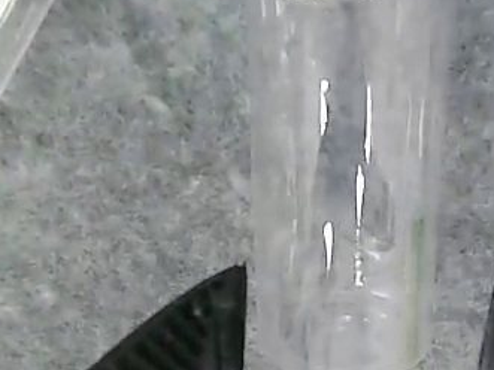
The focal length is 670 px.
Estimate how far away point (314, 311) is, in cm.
18.6
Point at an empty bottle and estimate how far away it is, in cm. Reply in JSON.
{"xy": [349, 152], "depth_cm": 17.1}
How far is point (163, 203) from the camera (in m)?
0.175
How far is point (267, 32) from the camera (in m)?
0.160
